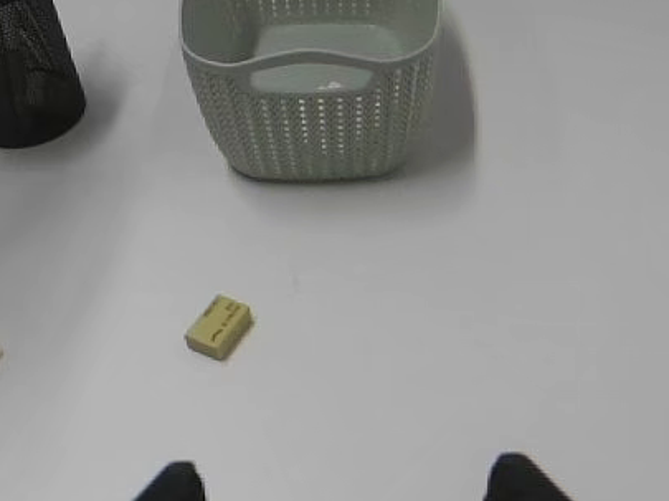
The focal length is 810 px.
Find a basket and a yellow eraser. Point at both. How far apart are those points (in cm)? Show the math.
Basket: pixel (341, 91), depth ≈ 43.0 cm
Yellow eraser: pixel (227, 319), depth ≈ 41.3 cm
Offset in the image plane ≈ 13.4 cm
Depth offset = 43.0 - 41.3 = 1.7 cm
Total distance = sqrt(offset in the image plane^2 + depth offset^2) = sqrt(13.4^2 + 1.7^2) = 13.5 cm
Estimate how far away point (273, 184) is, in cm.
49.1
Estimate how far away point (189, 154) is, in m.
0.511
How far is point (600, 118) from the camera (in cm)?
51.7
